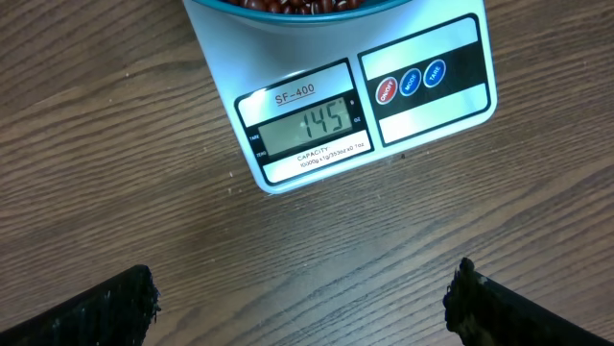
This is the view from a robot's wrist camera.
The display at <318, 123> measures 18 mm across.
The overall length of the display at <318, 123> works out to 52 mm.
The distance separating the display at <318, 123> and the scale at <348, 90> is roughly 25 mm.
